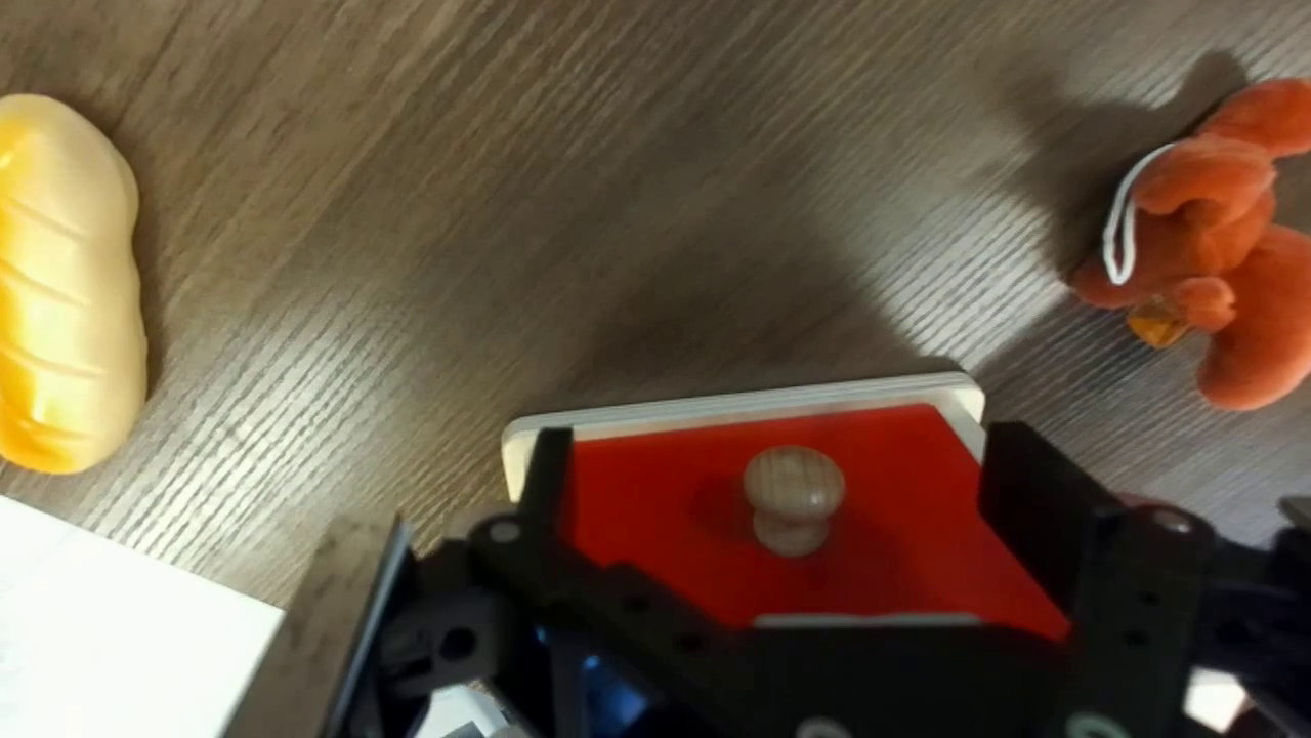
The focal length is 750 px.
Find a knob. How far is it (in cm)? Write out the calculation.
Position in the image: (794, 486)
Endpoints: (794, 446), (794, 557)
Apparent size = 557 − 446 = 111 px
Real size ≈ 2.5 cm
Distance = focal length × real size ÷ apparent size = 750 × 2.5 ÷ 111 = 16.9 cm
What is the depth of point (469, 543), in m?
0.112
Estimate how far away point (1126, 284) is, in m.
0.188
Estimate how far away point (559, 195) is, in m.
0.189
